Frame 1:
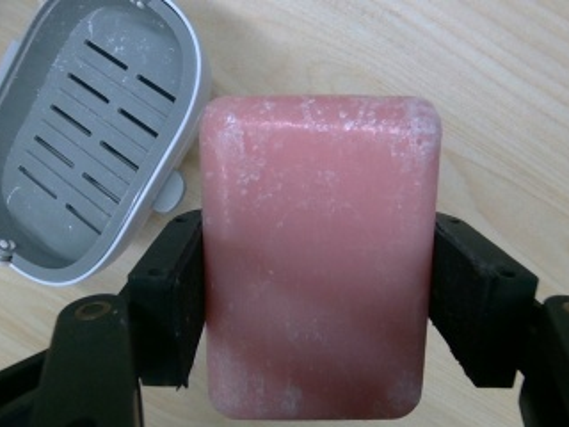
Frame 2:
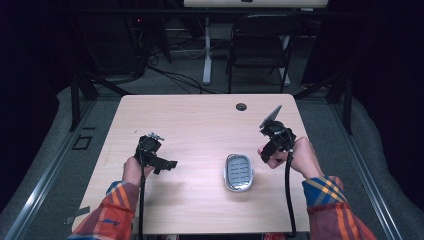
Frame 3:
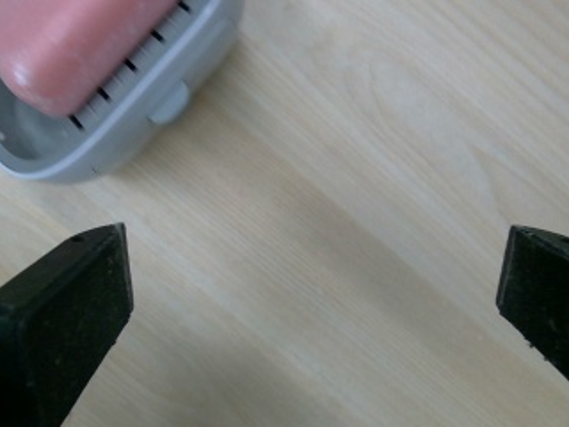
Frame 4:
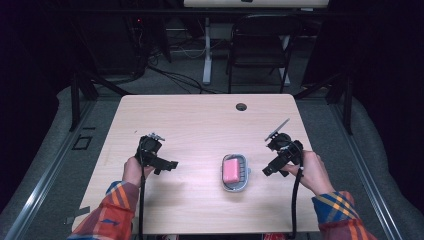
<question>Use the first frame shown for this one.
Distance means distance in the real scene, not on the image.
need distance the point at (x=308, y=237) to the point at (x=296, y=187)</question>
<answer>1.1 cm.</answer>
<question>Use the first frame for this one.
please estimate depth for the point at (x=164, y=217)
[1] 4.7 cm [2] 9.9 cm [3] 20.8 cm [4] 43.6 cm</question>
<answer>3</answer>
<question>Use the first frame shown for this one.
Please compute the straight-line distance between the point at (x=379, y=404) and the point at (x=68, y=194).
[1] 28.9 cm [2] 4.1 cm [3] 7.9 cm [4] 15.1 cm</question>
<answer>4</answer>
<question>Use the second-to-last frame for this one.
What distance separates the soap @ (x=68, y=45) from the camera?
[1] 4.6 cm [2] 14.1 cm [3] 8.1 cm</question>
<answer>2</answer>
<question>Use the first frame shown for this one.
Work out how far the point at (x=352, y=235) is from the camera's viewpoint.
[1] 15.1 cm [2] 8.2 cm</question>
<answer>2</answer>
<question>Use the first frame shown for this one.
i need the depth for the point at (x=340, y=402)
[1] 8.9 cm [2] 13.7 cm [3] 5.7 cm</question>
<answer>1</answer>
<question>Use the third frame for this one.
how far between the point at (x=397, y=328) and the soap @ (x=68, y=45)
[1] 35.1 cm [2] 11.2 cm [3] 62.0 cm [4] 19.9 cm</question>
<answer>4</answer>
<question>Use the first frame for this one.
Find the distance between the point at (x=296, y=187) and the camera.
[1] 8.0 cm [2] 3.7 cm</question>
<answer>1</answer>
